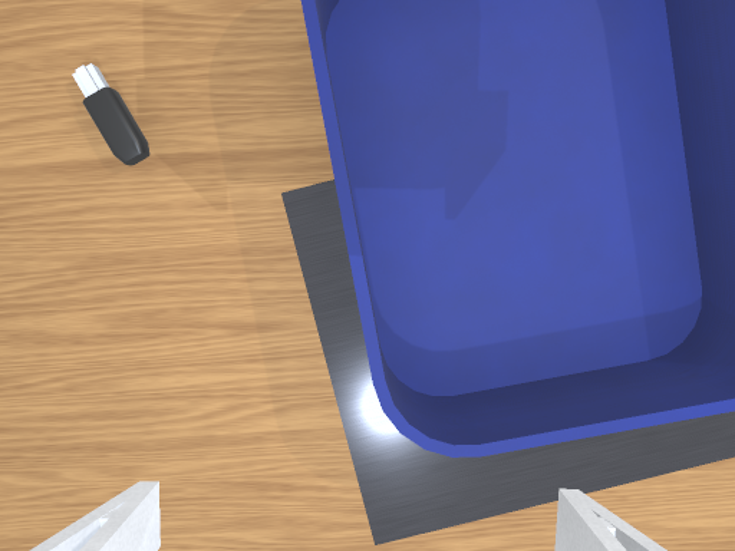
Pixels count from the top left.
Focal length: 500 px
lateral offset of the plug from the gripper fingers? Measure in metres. Should be 0.127 m to the left.
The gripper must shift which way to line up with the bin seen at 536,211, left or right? Looks like right.
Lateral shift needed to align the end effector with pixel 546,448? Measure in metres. For pixel 546,448: 0.104 m to the right.
